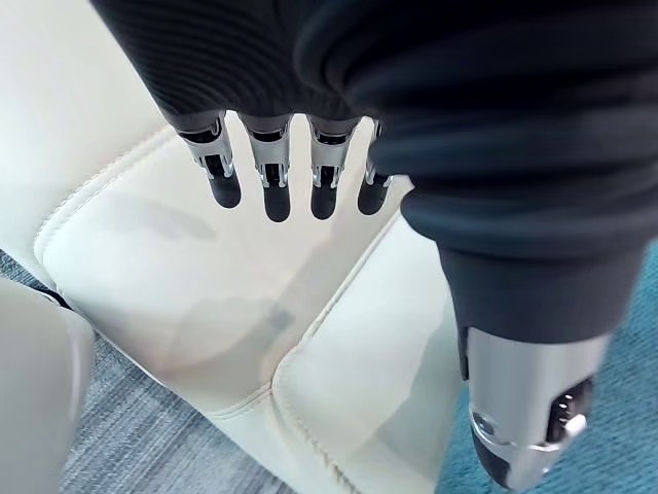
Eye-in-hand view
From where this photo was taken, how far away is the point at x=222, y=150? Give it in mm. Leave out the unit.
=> 135
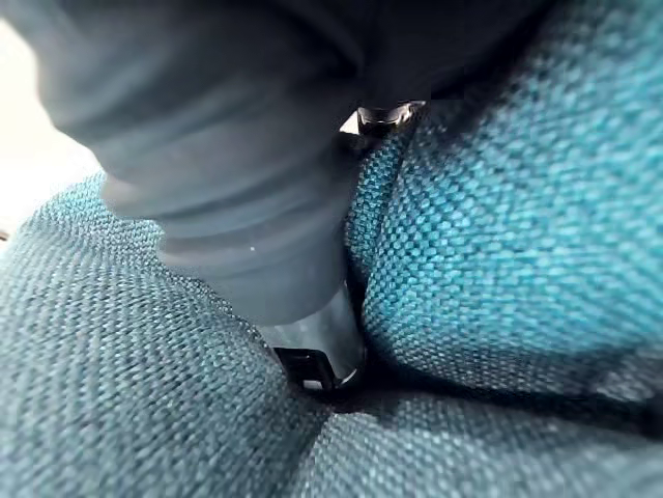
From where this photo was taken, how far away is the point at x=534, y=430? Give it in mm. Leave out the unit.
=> 56
